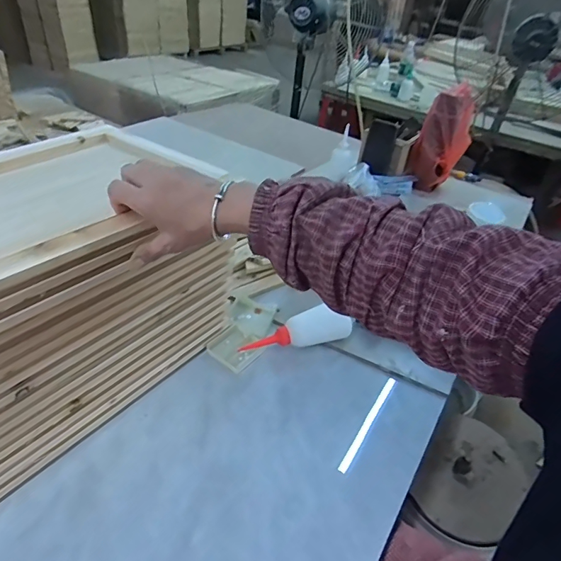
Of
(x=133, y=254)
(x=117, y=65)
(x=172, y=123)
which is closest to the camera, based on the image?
(x=133, y=254)

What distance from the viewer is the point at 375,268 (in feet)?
1.027

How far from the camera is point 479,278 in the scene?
276 mm

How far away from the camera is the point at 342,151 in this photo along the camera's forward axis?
3.745 feet

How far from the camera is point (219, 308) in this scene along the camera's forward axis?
0.649m

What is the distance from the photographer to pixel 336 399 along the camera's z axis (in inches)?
24.43

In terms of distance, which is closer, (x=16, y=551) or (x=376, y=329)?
(x=376, y=329)

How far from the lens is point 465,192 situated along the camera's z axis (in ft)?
4.227

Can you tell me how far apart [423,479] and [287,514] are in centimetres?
67.4

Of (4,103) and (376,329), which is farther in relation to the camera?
(4,103)

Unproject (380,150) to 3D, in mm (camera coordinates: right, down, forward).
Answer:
(280, -363, 1173)

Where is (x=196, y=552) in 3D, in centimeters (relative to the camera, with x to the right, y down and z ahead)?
(-8.7, 28.1, 43.3)

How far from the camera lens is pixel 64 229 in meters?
0.400

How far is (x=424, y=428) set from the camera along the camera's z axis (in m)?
0.574

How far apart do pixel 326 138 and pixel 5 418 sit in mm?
1518

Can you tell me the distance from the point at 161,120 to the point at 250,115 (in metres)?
0.431

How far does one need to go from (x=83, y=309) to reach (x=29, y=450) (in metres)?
0.179

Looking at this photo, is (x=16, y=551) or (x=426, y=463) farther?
(x=426, y=463)

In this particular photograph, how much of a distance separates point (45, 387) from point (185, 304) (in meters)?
0.186

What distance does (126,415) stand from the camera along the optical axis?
0.551 metres

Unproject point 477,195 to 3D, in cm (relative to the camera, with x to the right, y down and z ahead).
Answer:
(60.1, -26.1, 128.4)

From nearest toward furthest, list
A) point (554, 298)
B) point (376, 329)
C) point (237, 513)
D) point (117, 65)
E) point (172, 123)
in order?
1. point (554, 298)
2. point (376, 329)
3. point (237, 513)
4. point (172, 123)
5. point (117, 65)

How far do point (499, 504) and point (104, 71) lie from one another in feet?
8.286
